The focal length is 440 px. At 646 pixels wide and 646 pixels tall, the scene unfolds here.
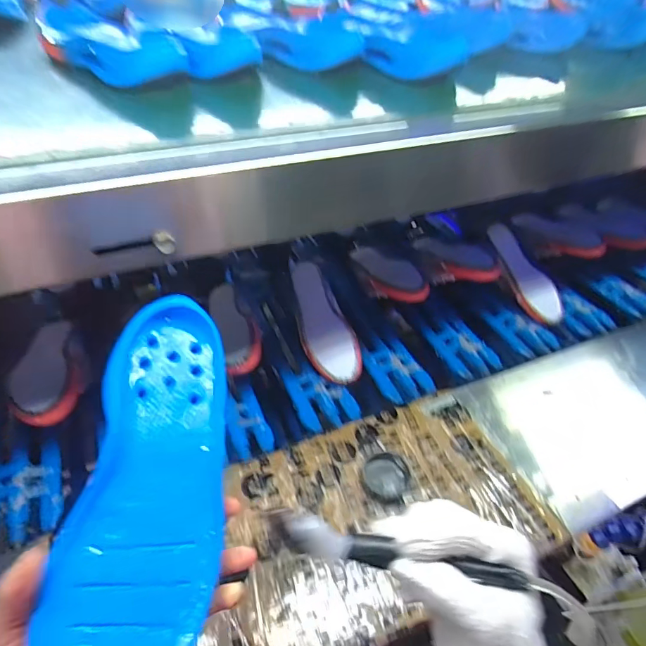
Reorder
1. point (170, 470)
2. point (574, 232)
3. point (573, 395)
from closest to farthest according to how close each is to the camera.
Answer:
point (170, 470) < point (574, 232) < point (573, 395)

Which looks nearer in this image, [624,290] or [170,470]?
[170,470]

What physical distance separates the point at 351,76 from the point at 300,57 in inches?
2.65

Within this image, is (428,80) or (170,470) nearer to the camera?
(170,470)

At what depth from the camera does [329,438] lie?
60.3 centimetres

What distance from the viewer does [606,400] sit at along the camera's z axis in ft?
3.99

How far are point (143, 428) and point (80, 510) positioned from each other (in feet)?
0.19

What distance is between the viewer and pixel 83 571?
0.25 metres

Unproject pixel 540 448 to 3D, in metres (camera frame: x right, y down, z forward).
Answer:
(0.753, 0.434, 1.525)

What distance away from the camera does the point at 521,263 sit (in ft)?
2.98

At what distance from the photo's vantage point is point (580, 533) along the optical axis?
0.53m

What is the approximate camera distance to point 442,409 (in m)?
0.66

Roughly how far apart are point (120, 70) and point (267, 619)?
0.60m

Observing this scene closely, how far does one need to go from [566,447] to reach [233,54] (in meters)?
1.47

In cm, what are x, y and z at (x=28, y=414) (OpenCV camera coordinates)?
(-35.0, 10.9, 52.3)

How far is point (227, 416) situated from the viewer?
0.65 metres

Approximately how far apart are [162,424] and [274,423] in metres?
0.60

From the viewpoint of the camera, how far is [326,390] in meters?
0.70

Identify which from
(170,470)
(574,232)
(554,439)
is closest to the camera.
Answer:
(170,470)

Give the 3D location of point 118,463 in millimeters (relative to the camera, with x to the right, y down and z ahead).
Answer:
(-130, 90, 281)

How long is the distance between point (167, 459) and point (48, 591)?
0.09m

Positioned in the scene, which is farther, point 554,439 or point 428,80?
point 554,439

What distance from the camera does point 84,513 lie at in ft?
0.86
